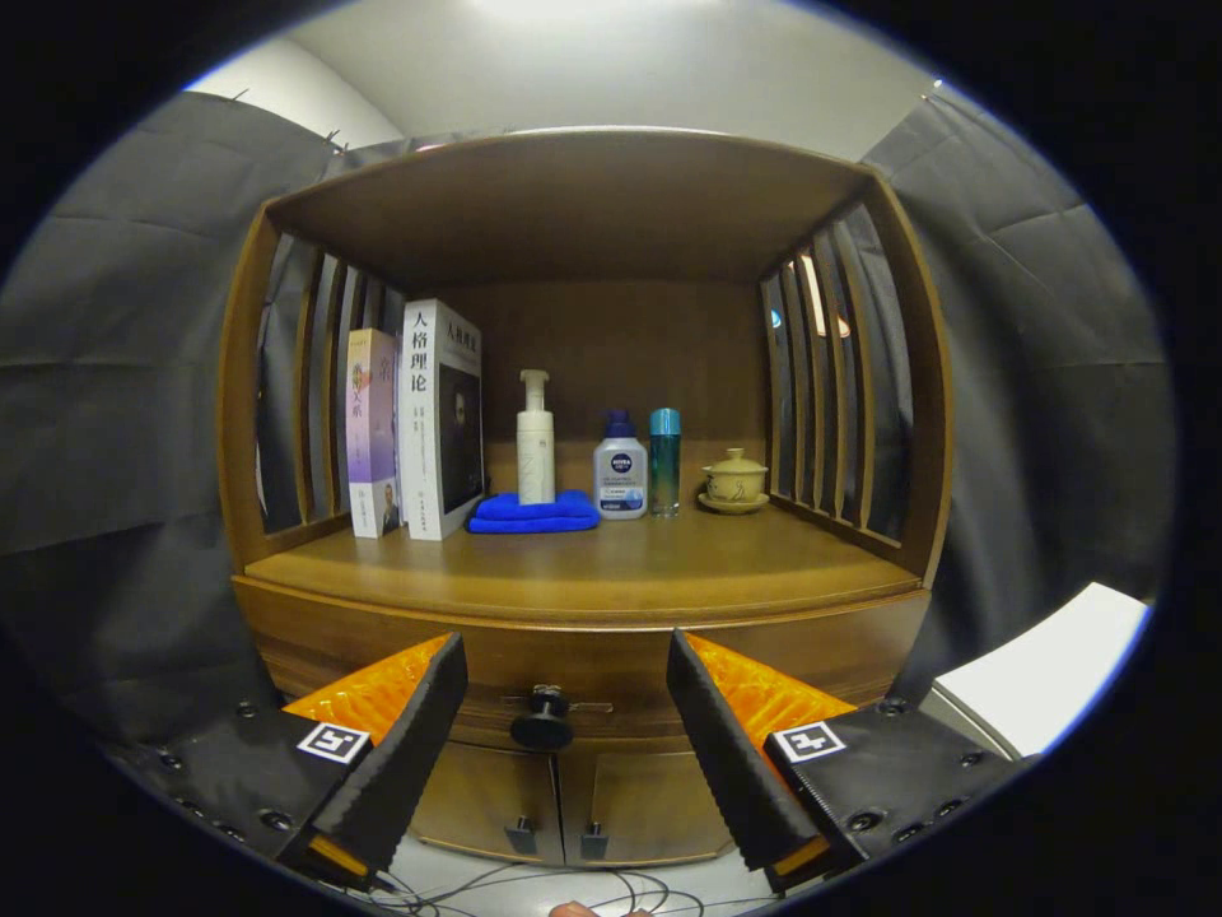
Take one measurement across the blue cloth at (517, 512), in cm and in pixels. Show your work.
Physical size ≈ 12.7 cm
Edges: (471, 515), (595, 509)
Size in the image = sqrt((595 - 471)^2 + (515 - 509)^2) = 124 px
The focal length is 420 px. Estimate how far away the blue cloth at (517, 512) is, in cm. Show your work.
Depth = focal length * physical size / size in the image = 420 * 12.7 / 124 = 43.0 cm
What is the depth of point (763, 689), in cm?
9.7
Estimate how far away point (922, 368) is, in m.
0.202
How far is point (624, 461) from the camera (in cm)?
45.7
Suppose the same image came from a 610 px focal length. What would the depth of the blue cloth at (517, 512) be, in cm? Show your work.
Depth = focal length * physical size / size in the image = 610 * 12.7 / 124 = 62.5 cm
